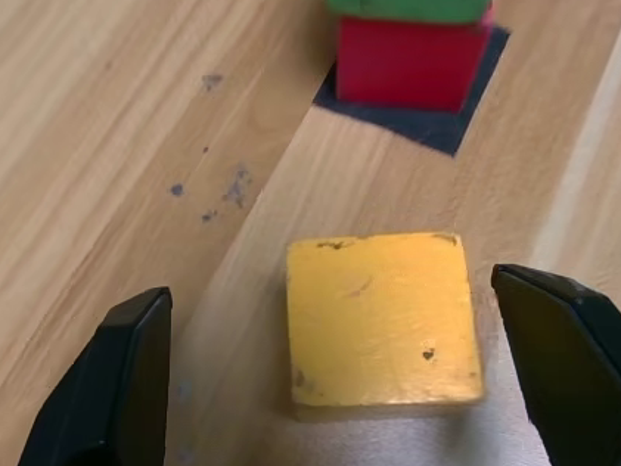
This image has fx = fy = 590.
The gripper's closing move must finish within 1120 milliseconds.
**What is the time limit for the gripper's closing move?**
The closing move must finish within 1120 milliseconds.

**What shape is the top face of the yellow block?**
The top face of the yellow block is roughly square.

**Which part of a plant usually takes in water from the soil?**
The roots

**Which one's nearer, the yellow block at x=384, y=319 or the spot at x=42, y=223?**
yellow block at x=384, y=319

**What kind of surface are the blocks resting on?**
A light wooden surface

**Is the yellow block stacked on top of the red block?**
No, the yellow block is not on top of the red block.

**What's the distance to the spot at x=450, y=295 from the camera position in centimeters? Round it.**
13

